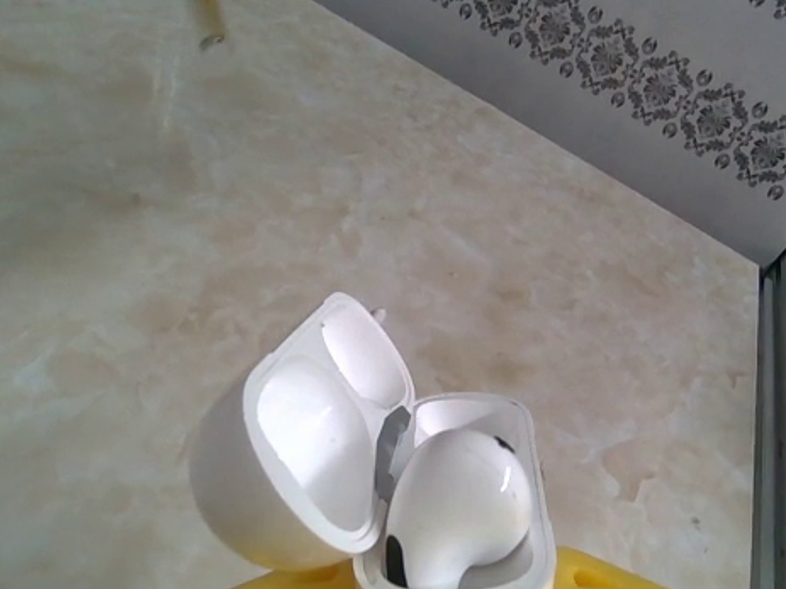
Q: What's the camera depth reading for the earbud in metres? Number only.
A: 0.067
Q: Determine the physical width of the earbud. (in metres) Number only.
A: 0.015
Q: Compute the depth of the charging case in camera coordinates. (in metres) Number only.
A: 0.069
